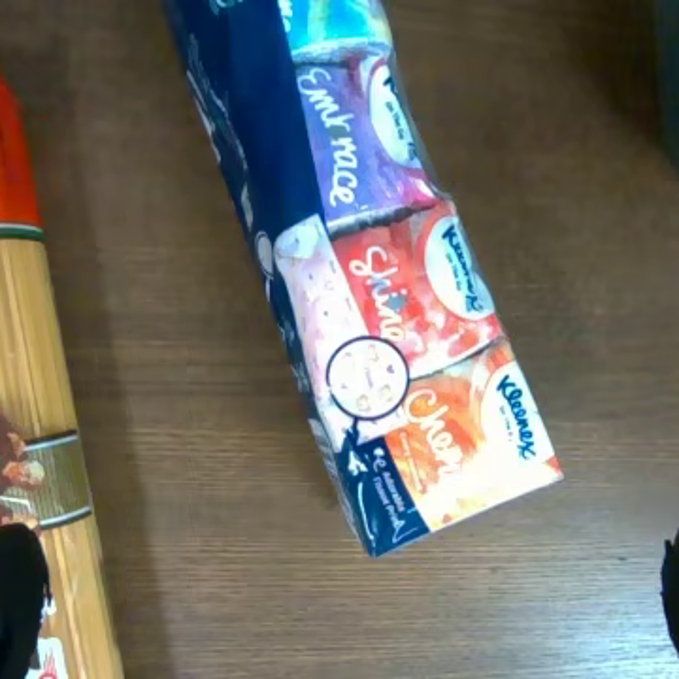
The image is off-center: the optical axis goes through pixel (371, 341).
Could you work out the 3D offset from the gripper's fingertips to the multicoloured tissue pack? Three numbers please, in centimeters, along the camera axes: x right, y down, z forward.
(1.9, -1.0, 10.5)
